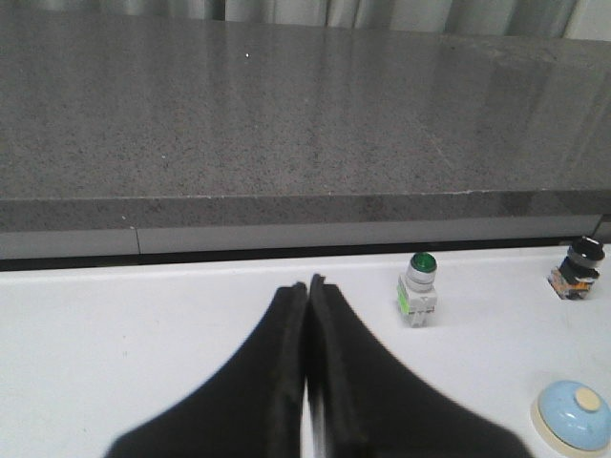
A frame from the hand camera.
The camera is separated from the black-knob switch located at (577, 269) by 527 millimeters.
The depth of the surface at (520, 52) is 1004 millimeters.
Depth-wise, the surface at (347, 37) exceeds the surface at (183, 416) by 918 millimeters.
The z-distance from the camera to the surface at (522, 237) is 613 millimeters.
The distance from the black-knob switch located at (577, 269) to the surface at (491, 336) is 131 millimeters.
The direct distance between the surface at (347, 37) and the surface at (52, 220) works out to 715 millimeters.
